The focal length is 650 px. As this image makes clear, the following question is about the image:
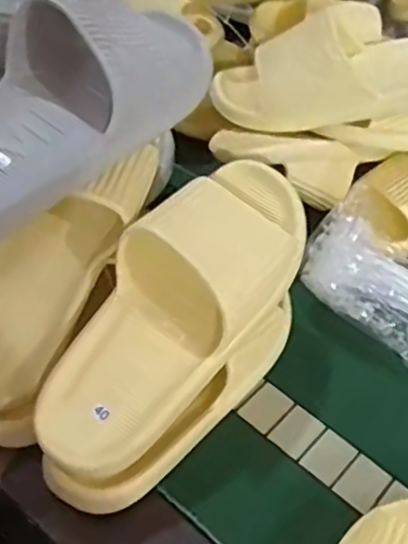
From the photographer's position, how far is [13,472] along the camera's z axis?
0.478m

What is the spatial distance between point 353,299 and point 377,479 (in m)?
0.147

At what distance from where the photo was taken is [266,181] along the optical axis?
0.505 meters

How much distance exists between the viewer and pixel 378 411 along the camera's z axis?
1.642ft

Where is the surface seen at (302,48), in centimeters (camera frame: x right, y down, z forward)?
(9.3, -20.6, 61.0)

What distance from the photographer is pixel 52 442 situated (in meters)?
0.431

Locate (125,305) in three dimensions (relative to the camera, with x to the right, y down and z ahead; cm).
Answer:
(-5.5, 2.4, 46.4)

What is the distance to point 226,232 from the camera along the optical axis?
0.466 metres

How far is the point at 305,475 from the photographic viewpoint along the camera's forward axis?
460 mm

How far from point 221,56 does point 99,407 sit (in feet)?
1.522

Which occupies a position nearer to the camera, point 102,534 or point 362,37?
point 102,534

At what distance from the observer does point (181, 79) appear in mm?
476

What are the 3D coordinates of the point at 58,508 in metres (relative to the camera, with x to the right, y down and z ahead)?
(-0.101, 0.166, 0.455)

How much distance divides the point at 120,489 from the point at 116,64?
282 mm

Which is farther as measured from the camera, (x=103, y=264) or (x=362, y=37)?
(x=362, y=37)

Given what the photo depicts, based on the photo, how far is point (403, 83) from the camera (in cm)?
58.8

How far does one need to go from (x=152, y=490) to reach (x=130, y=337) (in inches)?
4.29

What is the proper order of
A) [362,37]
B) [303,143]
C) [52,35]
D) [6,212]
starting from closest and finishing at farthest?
1. [6,212]
2. [52,35]
3. [303,143]
4. [362,37]

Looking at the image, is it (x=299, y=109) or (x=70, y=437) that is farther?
(x=299, y=109)

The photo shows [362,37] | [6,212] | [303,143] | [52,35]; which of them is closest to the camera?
[6,212]

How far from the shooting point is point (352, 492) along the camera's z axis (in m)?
0.459

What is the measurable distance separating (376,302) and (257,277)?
13.0cm

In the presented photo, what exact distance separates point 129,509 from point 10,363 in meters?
0.131
